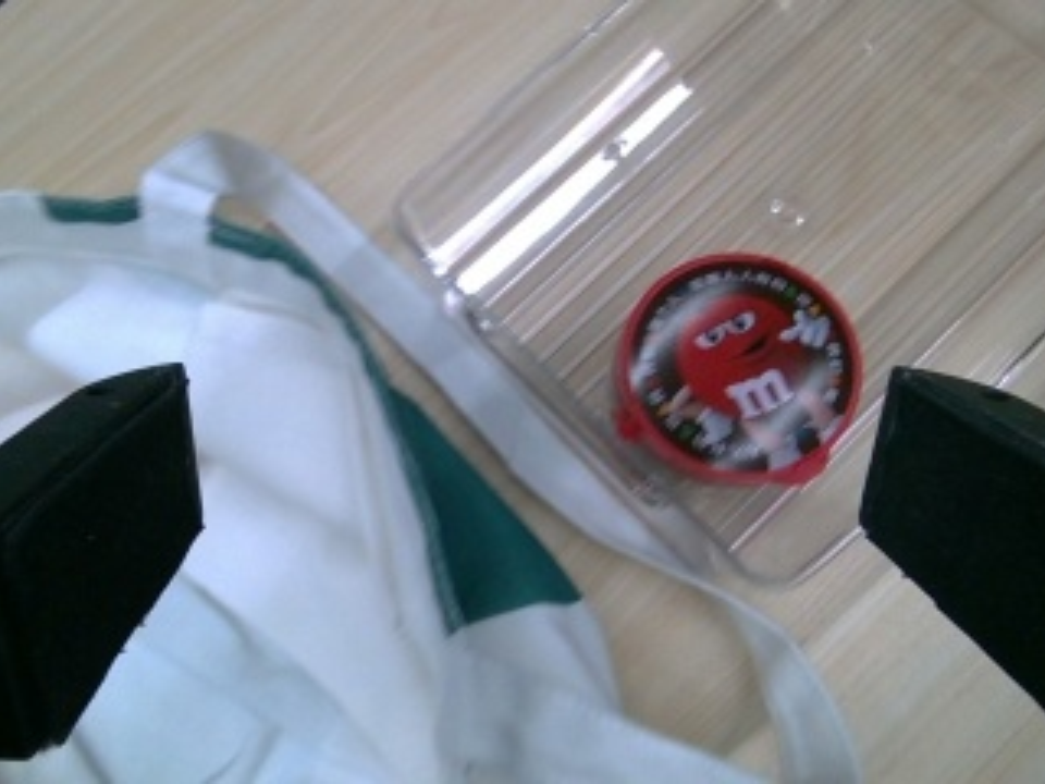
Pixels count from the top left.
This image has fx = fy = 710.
The true width of the round red candy tin is 6 cm.
The distance between the lens and the round red candy tin is 19 cm.
